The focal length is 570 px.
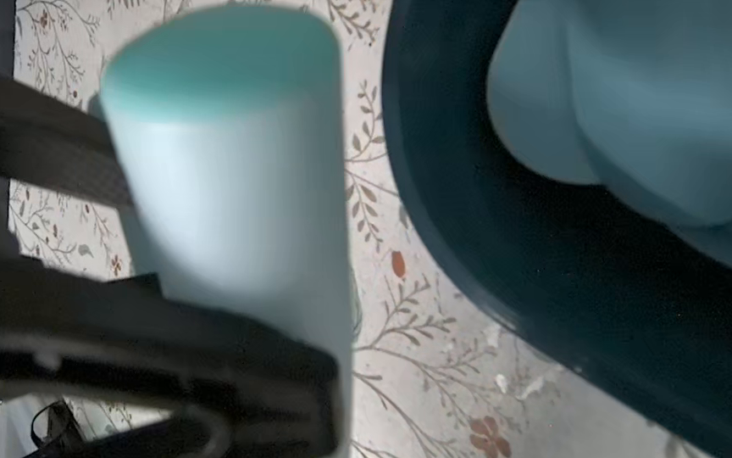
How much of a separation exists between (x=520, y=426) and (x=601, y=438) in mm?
24

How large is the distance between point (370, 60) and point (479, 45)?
0.260ft

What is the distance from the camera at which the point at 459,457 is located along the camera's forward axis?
21.4 centimetres

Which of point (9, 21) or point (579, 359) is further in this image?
point (9, 21)

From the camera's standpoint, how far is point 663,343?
0.122 metres

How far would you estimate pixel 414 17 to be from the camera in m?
0.136

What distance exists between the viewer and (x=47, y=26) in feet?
1.476

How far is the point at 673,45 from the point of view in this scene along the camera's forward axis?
0.375ft

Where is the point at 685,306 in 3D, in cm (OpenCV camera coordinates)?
(6.4, 1.4, 13.5)

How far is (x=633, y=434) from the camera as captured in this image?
177 mm

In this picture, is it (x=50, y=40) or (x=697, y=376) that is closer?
(x=697, y=376)

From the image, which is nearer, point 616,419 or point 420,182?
point 420,182

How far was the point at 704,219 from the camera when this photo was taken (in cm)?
12.8

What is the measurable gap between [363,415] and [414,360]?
37 millimetres

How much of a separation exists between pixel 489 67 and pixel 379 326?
0.112m

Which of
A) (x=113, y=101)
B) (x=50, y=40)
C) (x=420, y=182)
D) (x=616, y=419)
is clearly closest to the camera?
(x=113, y=101)

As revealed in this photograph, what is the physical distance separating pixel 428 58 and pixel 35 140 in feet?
0.313

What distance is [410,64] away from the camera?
0.453ft

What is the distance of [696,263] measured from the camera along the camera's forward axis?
0.489ft

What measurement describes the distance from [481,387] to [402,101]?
10.8 cm

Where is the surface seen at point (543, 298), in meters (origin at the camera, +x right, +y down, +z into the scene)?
(0.034, 0.013, 0.127)

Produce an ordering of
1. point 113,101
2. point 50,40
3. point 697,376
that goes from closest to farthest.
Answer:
1. point 113,101
2. point 697,376
3. point 50,40

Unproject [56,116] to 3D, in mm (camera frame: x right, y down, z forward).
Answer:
(-45, -15, 76)
